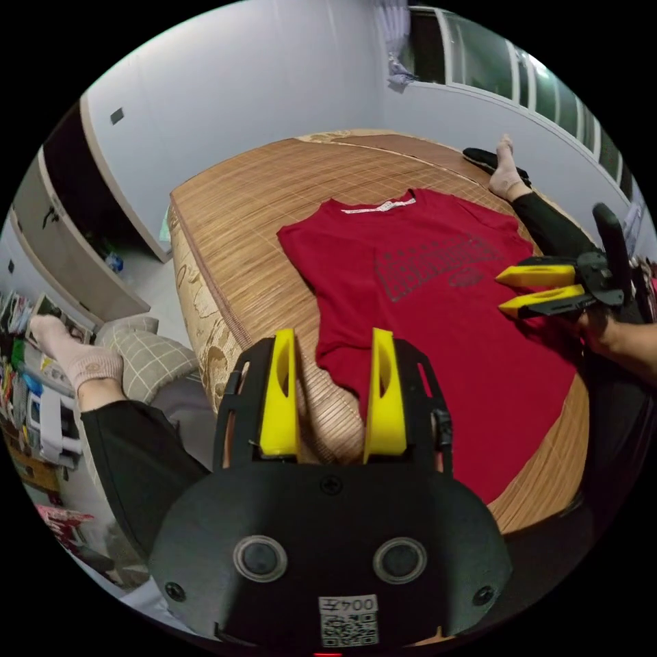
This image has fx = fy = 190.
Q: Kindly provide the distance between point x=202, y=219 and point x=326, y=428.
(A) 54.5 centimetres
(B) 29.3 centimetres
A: A
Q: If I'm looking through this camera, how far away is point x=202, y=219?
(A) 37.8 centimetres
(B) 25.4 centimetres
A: A
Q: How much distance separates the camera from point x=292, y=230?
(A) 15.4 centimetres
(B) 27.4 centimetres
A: B
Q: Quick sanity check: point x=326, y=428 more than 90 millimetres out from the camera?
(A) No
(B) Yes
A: B
